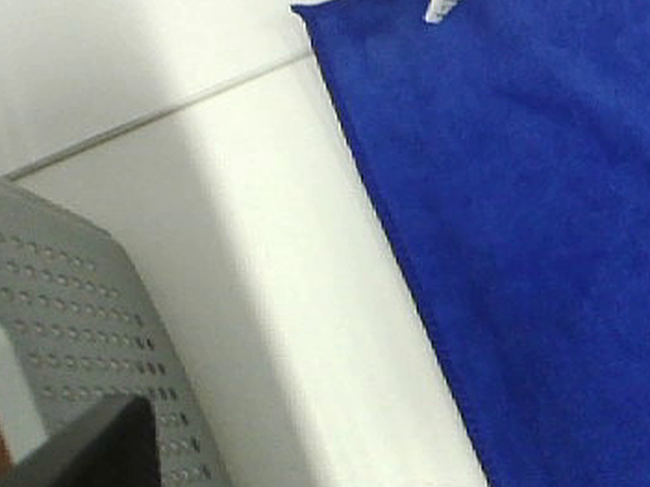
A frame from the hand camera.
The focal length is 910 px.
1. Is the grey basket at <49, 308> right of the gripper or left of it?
Left.
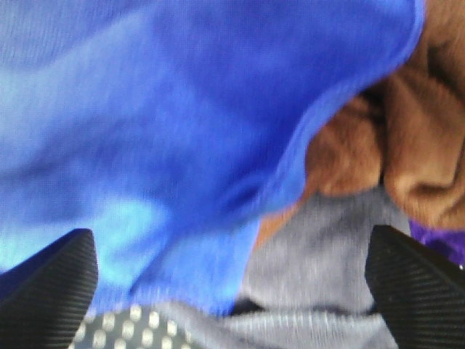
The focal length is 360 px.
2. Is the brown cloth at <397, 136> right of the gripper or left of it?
Right.
